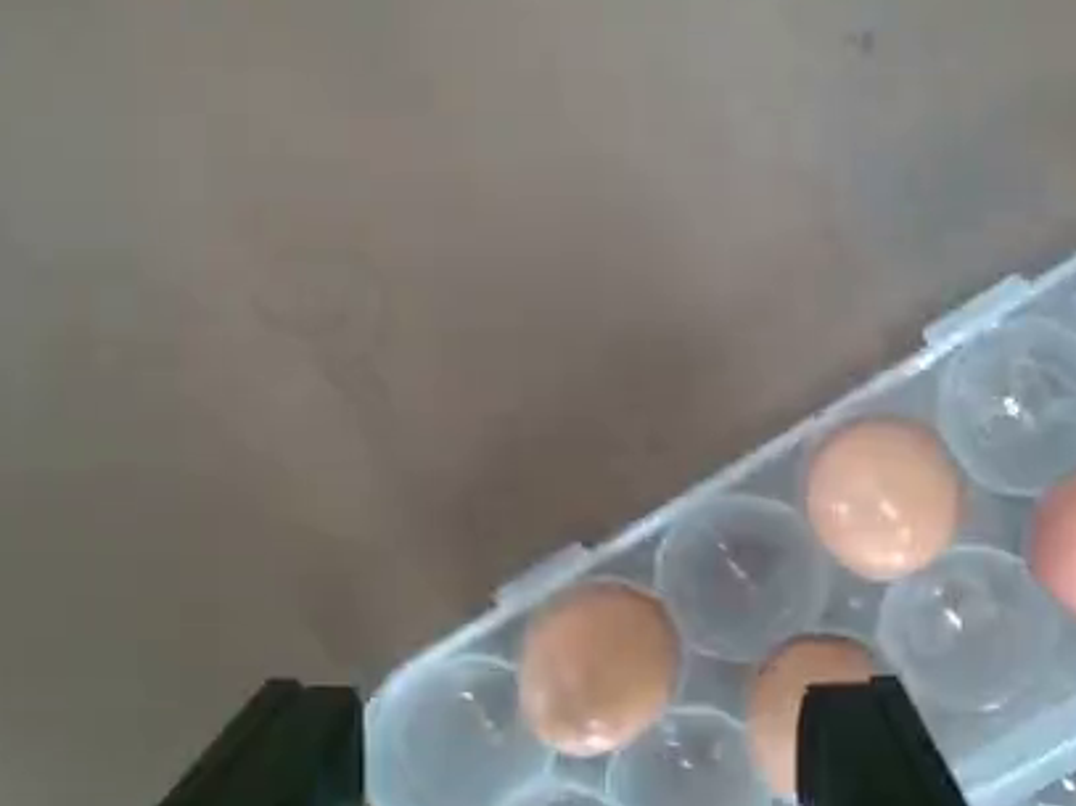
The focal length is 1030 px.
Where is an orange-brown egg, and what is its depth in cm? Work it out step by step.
Location: (818, 659)
Opposite edges: (756, 764), (839, 638)
Span in pixels = √((839 - 756)² + (764 - 638)²) = 151 px
Actual span ≈ 4.3 cm
Distance from the camera = focal length × actual span / span in pixels = 1030 × 4.3 / 151 = 29.3 cm
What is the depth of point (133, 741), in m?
0.349
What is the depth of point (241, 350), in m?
0.330
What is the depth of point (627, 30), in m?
0.310
